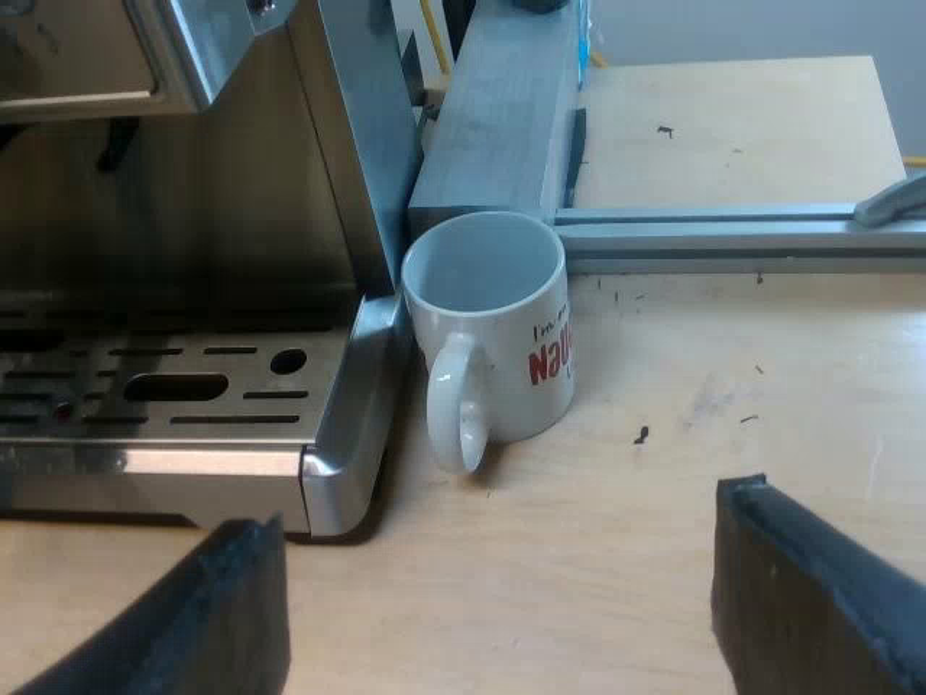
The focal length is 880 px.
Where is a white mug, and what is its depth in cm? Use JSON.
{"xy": [492, 340], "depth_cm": 41.7}
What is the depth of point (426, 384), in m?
0.509
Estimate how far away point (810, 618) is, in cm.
8.8
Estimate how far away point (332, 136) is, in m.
0.431
